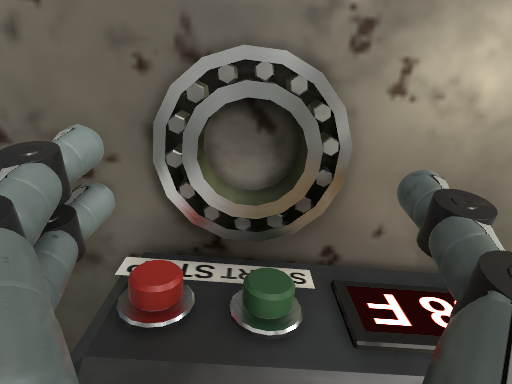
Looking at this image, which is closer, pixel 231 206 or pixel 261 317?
pixel 261 317

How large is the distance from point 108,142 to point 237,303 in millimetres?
103

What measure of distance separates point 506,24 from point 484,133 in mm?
50

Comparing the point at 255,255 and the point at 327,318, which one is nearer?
the point at 327,318

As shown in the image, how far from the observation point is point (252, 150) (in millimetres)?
172

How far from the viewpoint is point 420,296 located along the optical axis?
0.16m

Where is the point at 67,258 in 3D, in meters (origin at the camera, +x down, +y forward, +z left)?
(0.020, 0.099, 0.056)

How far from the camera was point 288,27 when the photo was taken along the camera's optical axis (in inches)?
6.00

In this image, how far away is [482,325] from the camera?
6.4 centimetres

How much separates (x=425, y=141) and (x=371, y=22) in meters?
0.07

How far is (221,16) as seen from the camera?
0.15m

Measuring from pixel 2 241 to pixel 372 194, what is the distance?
164 mm

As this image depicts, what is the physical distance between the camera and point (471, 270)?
0.08 metres

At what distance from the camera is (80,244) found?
113 millimetres

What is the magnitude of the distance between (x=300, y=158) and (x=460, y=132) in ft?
0.28

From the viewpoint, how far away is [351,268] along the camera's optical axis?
0.607ft

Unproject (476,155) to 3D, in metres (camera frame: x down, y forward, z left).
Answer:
(-0.019, 0.175, -0.116)

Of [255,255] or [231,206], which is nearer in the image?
[231,206]

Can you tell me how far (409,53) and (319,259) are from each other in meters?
0.12

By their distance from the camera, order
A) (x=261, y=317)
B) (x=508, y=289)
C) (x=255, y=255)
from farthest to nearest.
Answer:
(x=255, y=255)
(x=261, y=317)
(x=508, y=289)

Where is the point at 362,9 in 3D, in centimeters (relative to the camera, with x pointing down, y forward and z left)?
(-8.3, 15.0, -4.8)

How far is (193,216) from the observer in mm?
163

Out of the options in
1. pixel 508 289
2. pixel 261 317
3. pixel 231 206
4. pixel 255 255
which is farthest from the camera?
pixel 255 255
